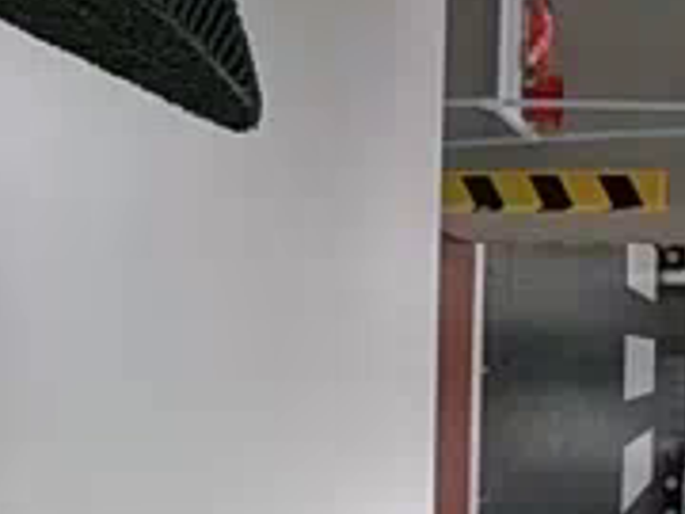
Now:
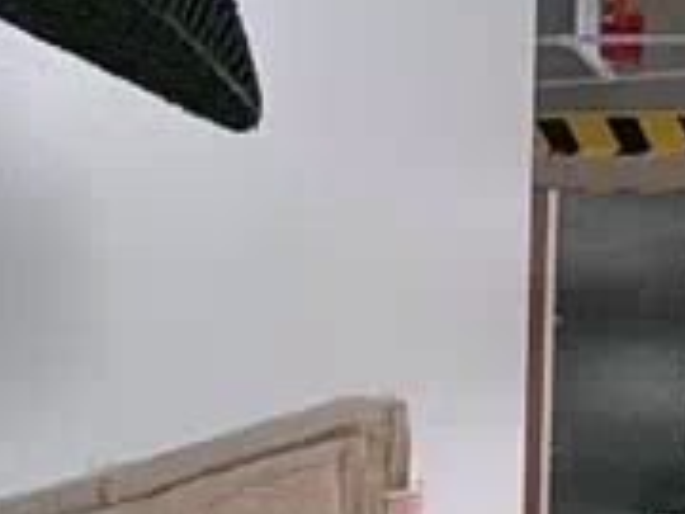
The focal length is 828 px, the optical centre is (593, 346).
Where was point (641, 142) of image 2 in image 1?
[563, 199]
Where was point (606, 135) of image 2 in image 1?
[530, 191]
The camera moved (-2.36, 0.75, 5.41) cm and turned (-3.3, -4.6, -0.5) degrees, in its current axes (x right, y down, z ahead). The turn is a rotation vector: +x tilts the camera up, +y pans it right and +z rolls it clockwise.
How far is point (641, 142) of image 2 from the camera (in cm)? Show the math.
Match in image 1: (563, 199)
Lens distortion: small
Corrected for the turn = (563, 199) rotated by (3.3, 4.6, 0.5) degrees = (631, 149)
Disparity in x = 631 - 641 = -10 px
Pixels from centre = 631 - 593 = 38 px
Depth = (focal length * move right - pixels from centre * move ahead) / disparity = (828 * (-2.36) - 38 * 5.41) / (-10) = (-1954.08 - 205.58) / (-10) = -2159.66 / (-10) = 216.0 cm
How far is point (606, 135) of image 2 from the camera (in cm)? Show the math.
Match in image 1: (530, 191)
Lens distortion: small
Corrected for the turn = (530, 191) rotated by (3.3, 4.6, 0.5) degrees = (598, 141)
Disparity in x = 598 - 606 = -8 px, too small to triangulate
Estimated depth ~ 214.0 cm
